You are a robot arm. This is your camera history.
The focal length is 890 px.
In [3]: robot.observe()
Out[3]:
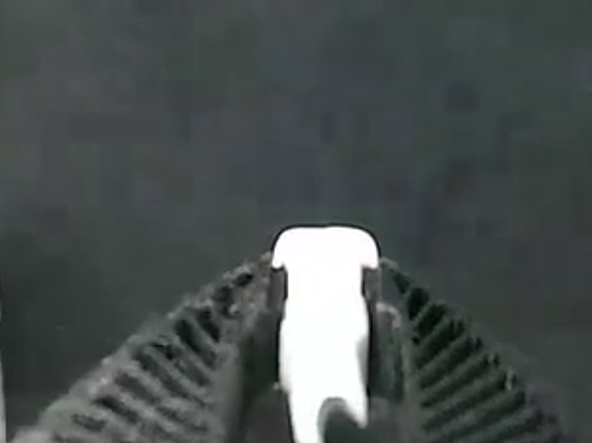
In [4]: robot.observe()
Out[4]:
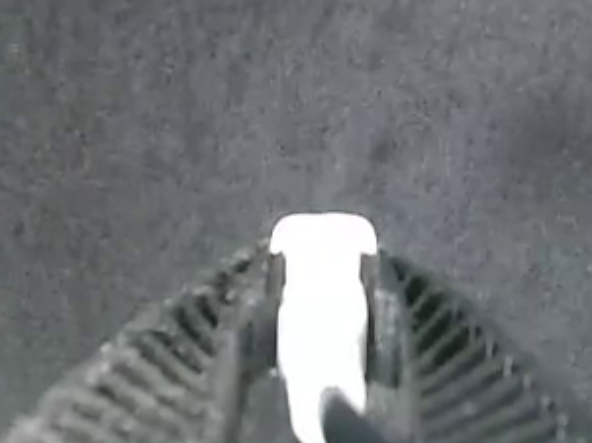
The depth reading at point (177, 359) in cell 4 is 10 cm.
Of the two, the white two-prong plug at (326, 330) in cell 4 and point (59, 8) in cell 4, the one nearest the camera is the white two-prong plug at (326, 330) in cell 4.
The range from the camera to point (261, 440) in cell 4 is 20 cm.
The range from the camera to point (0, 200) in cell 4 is 20 cm.
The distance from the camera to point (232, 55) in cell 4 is 18 cm.
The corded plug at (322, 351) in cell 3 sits 12 cm from the camera.
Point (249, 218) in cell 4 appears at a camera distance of 19 cm.
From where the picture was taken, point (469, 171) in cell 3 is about 22 cm away.
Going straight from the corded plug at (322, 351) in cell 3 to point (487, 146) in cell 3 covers 11 cm.
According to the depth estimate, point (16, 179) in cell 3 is 24 cm from the camera.
